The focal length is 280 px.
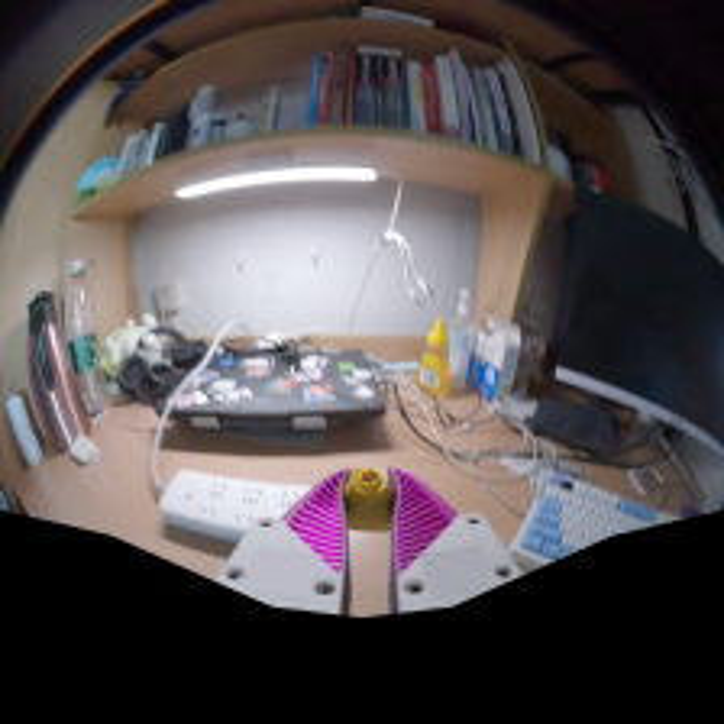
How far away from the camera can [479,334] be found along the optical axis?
569 mm

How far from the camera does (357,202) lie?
0.69 m

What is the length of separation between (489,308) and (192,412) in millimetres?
622

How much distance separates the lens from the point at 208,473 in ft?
1.03

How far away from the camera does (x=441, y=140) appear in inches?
12.18

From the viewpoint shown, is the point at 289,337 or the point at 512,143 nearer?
the point at 512,143

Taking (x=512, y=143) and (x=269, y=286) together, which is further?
(x=269, y=286)

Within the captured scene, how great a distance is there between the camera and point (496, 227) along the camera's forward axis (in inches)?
20.84

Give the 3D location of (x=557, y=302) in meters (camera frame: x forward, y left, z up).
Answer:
(0.769, -0.654, 0.198)

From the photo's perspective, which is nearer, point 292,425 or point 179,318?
point 292,425

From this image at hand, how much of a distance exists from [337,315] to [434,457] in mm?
537

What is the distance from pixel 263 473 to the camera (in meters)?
0.33

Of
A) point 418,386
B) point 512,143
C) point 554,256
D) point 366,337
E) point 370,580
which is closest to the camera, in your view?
point 370,580

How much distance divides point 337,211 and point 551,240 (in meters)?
0.70

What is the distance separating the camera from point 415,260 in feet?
2.52

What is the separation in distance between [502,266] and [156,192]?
30.84 inches

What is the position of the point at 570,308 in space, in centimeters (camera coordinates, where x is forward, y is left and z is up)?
(37.4, -35.0, 8.9)

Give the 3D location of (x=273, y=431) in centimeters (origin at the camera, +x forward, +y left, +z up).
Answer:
(41.8, 14.0, -11.0)

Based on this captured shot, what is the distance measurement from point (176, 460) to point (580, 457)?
0.62 metres

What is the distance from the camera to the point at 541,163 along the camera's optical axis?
1.047 ft

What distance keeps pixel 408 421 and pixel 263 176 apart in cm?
47.8

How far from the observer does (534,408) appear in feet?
1.60

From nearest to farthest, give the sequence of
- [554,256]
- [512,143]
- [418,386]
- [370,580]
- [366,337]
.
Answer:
[370,580] → [512,143] → [418,386] → [366,337] → [554,256]
